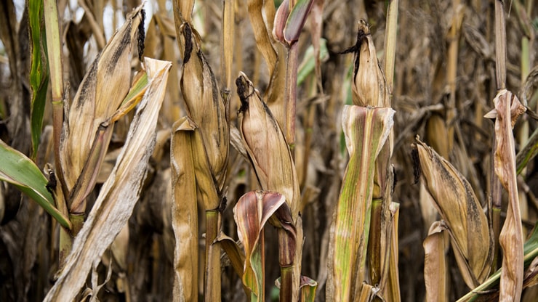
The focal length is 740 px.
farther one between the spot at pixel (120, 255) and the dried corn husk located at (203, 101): spot at pixel (120, 255)
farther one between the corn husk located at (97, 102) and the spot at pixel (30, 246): spot at pixel (30, 246)
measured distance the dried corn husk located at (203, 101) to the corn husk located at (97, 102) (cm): 12.8
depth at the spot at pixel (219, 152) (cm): 91.9
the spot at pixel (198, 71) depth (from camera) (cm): 91.2
